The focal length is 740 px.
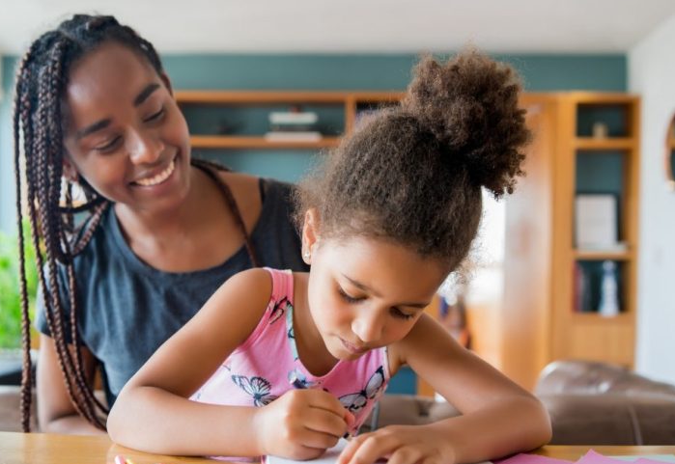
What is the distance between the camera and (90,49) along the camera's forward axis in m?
1.33

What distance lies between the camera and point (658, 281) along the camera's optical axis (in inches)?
200

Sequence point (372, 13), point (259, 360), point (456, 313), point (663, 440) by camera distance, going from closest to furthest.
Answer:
point (259, 360) < point (663, 440) < point (372, 13) < point (456, 313)

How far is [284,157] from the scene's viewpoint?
5948mm

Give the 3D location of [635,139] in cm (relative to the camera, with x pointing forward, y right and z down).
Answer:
(557, 224, -70)

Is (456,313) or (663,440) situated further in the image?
(456,313)

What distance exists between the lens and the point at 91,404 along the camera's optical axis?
4.53 ft

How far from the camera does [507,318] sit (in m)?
6.24

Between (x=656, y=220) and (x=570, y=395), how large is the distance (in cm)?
411

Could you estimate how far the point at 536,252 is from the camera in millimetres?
5770

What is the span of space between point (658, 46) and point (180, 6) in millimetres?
3280

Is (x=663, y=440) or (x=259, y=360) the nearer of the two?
(x=259, y=360)

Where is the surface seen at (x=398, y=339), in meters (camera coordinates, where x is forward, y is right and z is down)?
(0.94, 0.08, 0.14)

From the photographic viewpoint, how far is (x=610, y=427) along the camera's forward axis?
1399 millimetres

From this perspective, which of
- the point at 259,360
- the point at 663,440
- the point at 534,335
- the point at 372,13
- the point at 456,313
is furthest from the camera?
the point at 456,313

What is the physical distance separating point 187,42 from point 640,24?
3256 mm

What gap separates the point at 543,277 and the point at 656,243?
2.79ft

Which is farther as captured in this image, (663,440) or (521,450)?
(663,440)

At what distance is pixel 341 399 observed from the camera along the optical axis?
3.63 feet

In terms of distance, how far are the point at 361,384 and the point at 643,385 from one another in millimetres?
1055

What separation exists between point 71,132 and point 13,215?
4992 millimetres

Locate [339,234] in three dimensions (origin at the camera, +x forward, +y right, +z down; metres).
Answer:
(0.93, 0.00, 0.00)

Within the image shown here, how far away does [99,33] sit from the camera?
1.35m
